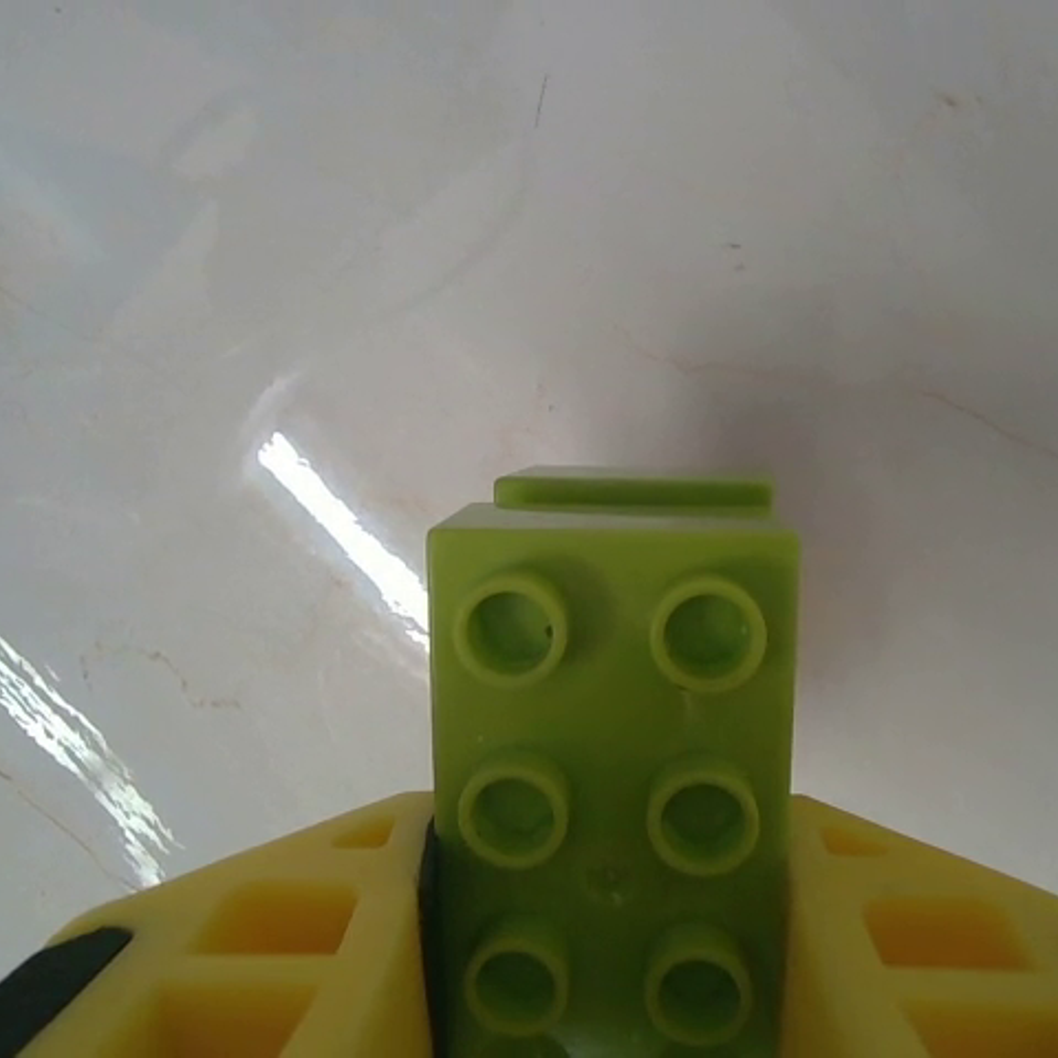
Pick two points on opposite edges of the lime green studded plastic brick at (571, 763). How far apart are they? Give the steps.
True size ≈ 3.2 cm
Edges: (435, 763), (787, 763)
Apparent size = 787 - 435 = 352 px
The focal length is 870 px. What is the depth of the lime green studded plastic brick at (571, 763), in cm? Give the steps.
Distance = focal length · true size / apparent size = 870 · 3.2 / 352 = 7.9 cm
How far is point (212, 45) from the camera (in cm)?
15.1
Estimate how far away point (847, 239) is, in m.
0.139
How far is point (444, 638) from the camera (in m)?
0.077
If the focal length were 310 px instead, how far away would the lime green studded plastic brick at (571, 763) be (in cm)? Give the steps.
Distance = focal length · true size / apparent size = 310 · 3.2 / 352 = 2.8 cm
